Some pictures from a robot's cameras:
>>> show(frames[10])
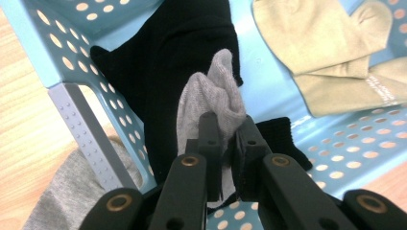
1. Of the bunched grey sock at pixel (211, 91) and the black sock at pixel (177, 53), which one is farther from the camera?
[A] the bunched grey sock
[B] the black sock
B
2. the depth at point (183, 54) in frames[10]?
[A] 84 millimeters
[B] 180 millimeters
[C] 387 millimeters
B
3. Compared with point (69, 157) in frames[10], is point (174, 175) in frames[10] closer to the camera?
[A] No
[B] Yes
B
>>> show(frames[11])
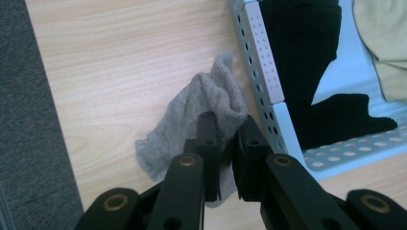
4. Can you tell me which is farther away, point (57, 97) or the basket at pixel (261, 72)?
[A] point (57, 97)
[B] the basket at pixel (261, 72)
A
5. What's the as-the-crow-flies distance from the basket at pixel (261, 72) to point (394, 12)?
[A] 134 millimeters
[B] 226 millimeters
B
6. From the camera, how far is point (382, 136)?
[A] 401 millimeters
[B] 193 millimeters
B
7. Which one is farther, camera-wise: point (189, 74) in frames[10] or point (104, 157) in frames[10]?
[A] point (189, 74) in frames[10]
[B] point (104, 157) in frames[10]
A
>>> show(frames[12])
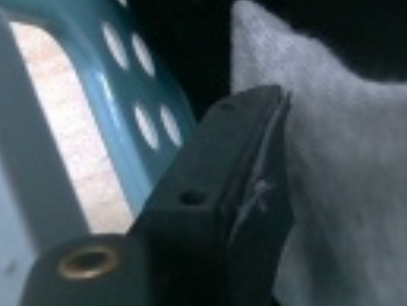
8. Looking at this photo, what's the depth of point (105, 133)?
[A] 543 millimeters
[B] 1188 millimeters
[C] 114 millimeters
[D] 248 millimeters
C
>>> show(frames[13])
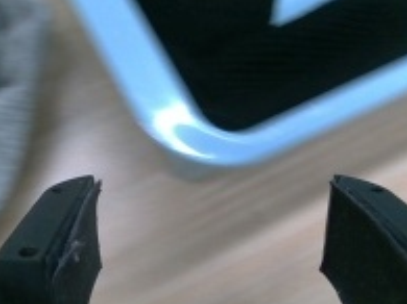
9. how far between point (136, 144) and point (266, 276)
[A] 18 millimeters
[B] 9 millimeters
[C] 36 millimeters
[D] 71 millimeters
D
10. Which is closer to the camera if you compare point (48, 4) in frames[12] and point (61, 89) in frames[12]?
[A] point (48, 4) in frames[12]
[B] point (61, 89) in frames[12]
A
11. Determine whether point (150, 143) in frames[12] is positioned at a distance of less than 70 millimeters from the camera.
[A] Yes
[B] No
B
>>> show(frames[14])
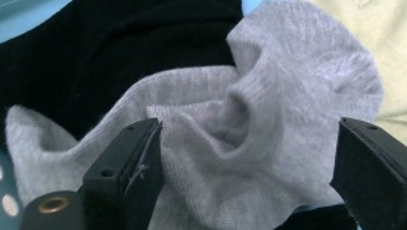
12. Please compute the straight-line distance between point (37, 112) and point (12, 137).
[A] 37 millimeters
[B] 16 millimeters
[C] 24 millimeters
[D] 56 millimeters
A
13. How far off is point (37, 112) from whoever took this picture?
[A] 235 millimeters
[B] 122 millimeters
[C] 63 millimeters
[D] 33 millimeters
B
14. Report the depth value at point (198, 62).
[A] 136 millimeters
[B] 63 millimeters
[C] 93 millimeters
A
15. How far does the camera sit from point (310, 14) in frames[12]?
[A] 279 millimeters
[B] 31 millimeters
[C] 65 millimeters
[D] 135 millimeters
D
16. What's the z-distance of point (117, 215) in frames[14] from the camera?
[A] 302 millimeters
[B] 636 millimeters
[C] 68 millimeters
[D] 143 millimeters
C
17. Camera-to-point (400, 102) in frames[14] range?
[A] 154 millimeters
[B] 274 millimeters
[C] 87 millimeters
A
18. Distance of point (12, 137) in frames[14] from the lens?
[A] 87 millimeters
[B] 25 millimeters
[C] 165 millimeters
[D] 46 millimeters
A
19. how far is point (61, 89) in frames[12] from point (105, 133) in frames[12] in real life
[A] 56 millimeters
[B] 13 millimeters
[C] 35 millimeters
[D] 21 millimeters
A
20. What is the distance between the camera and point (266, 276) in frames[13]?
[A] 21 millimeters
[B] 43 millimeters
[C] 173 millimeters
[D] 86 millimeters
C
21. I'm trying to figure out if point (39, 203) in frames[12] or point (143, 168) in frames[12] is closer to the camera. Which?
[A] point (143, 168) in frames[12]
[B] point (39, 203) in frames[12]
B
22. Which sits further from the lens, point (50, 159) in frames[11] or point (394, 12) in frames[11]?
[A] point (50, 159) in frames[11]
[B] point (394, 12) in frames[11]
A
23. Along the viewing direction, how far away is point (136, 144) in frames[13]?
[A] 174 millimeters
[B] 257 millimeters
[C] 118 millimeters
A
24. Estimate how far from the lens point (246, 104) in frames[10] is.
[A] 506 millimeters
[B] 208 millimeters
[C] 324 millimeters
B
